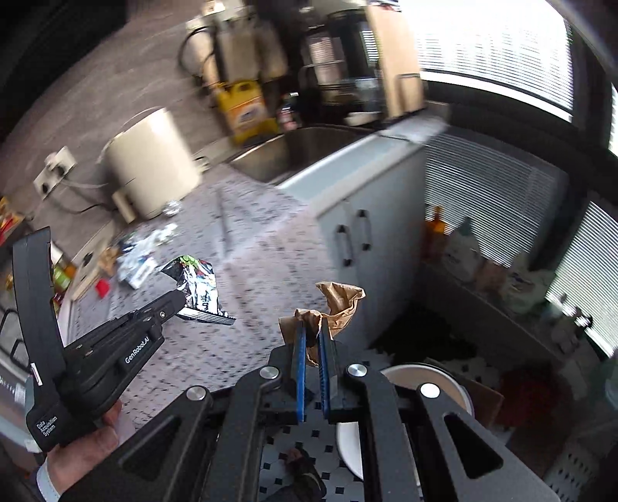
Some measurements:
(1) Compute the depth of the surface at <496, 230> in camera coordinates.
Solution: Close to 62.5 cm.
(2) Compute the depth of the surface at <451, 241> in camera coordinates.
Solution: Close to 74.6 cm.
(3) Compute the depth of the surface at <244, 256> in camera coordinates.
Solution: Close to 35.0 cm.
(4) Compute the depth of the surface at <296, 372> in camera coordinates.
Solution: Close to 8.1 cm.
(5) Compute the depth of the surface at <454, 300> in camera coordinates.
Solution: Close to 84.9 cm.
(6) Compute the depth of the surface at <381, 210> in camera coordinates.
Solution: Close to 53.9 cm.
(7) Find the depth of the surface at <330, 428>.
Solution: Approximately 89.2 cm.
